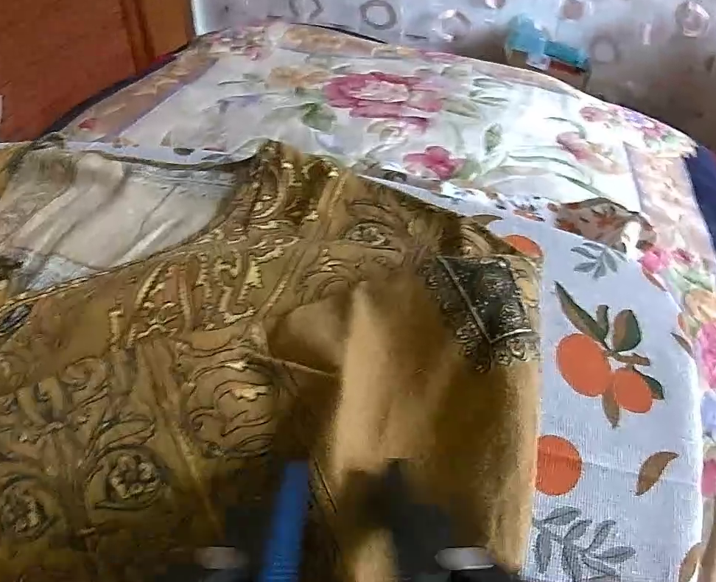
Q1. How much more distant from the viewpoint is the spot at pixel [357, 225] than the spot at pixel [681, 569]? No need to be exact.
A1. approximately 8 centimetres

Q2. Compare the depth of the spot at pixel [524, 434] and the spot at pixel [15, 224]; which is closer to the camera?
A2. the spot at pixel [524, 434]

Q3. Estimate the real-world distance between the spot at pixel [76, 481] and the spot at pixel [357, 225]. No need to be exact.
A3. approximately 13 centimetres

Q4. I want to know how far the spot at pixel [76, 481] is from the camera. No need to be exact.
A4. approximately 11 centimetres

